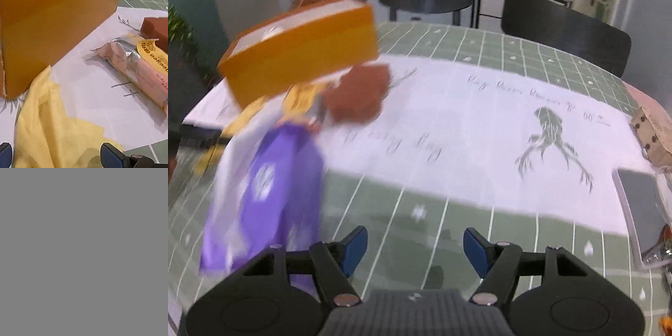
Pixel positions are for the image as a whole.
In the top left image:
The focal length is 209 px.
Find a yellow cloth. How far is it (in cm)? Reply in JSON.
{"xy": [57, 148], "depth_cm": 15.8}
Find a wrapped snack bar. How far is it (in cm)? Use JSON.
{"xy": [146, 73], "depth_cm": 20.0}
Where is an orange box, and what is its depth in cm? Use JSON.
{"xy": [11, 23], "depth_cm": 14.2}
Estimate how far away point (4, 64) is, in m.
0.161
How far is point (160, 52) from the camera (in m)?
0.226
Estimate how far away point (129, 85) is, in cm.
22.3
